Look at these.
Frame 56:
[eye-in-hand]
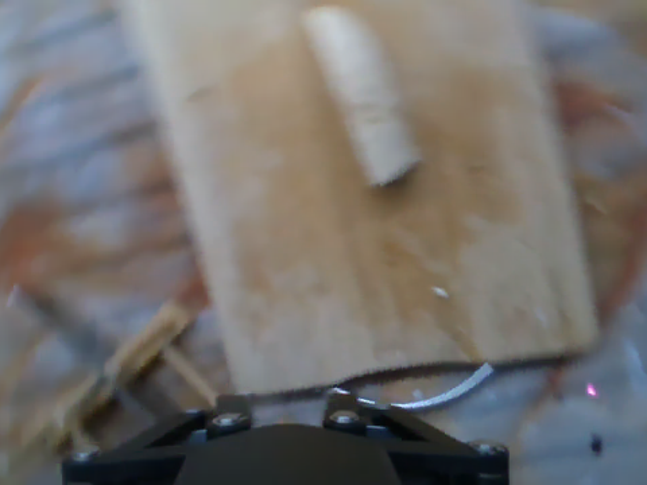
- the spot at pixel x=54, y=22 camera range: 40.0 centimetres
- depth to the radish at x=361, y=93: 34.4 centimetres
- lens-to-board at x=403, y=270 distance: 38.5 centimetres
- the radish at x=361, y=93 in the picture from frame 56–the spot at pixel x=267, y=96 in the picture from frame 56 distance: 6.6 centimetres
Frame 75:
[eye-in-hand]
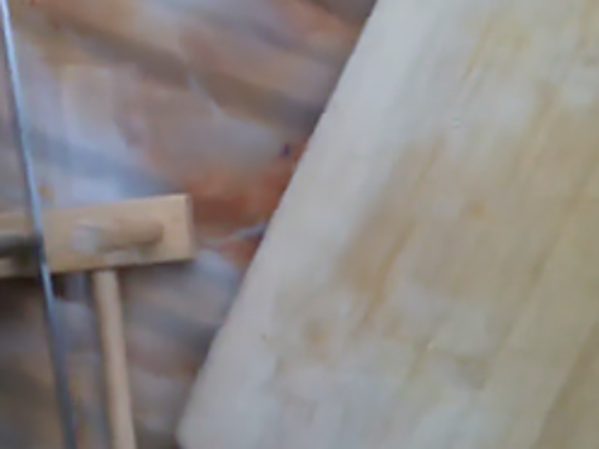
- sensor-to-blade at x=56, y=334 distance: 35.8 centimetres
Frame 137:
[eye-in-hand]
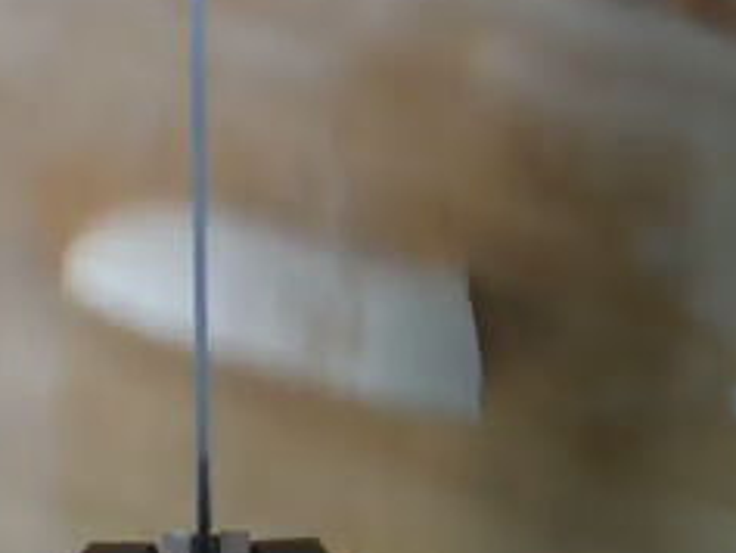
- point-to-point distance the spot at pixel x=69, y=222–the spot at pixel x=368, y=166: 8.1 centimetres
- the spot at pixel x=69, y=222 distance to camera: 36.8 centimetres
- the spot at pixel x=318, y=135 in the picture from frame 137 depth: 37.3 centimetres
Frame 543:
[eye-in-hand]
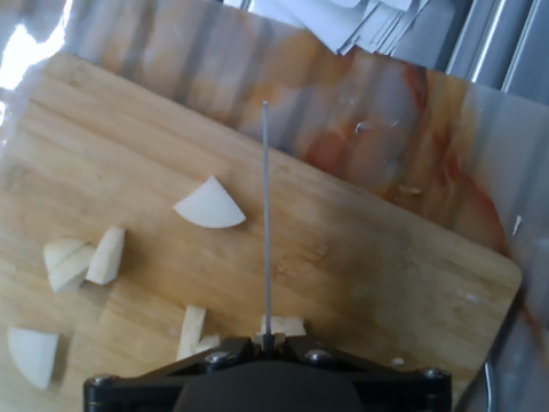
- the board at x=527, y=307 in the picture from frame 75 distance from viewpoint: 33.7 centimetres
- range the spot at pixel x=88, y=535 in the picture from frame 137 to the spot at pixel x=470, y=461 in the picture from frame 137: 10.5 centimetres
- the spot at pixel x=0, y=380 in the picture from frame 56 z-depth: 44.0 centimetres
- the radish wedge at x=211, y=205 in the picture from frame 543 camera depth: 32.4 centimetres
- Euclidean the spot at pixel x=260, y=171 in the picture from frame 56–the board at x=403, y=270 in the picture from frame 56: 11.0 centimetres
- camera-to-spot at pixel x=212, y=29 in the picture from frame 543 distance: 35.1 centimetres
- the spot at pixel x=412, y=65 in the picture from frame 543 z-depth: 34.7 centimetres
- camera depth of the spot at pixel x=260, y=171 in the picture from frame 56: 38.4 centimetres
